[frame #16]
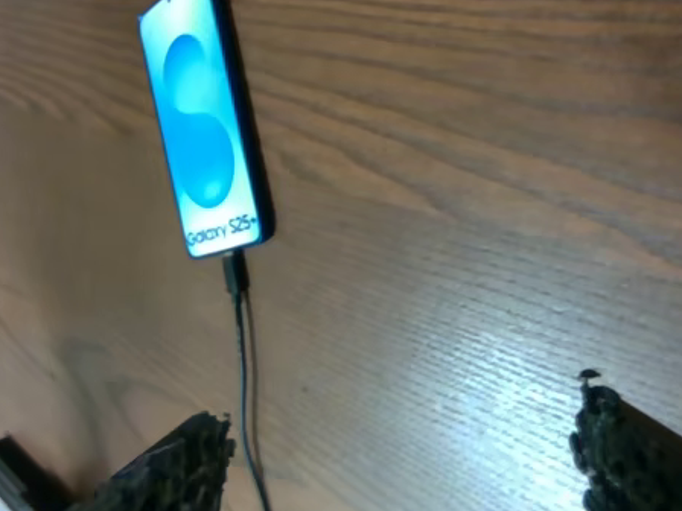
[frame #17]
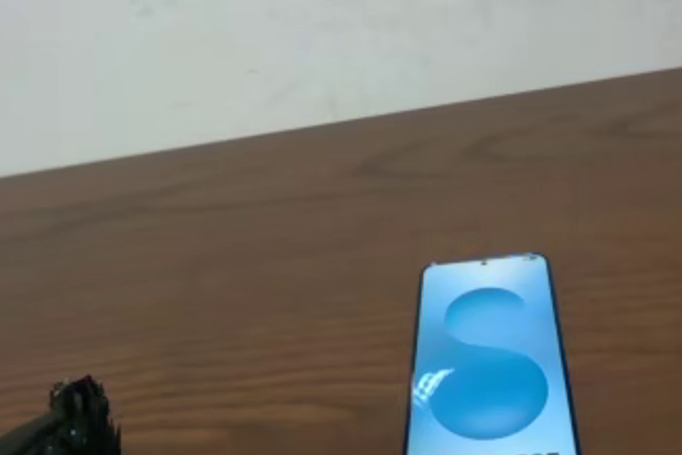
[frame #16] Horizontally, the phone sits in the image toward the left.
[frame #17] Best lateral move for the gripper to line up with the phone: right.
